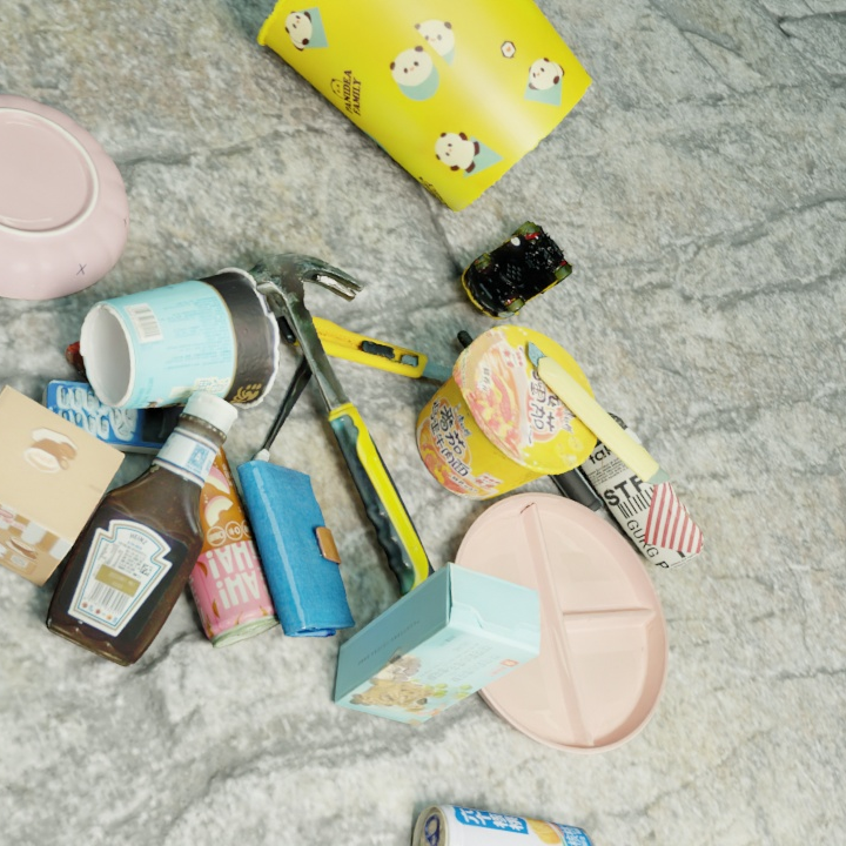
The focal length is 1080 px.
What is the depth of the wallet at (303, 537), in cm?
81.9
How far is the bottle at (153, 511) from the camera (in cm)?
75.7
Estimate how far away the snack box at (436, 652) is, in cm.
78.3
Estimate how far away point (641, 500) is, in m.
0.994
